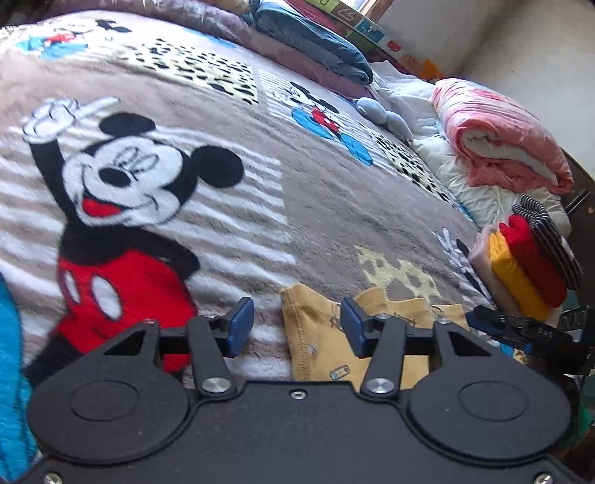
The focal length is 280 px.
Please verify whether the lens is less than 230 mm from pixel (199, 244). yes
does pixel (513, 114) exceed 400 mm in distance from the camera yes
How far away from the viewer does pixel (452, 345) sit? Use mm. 78 mm
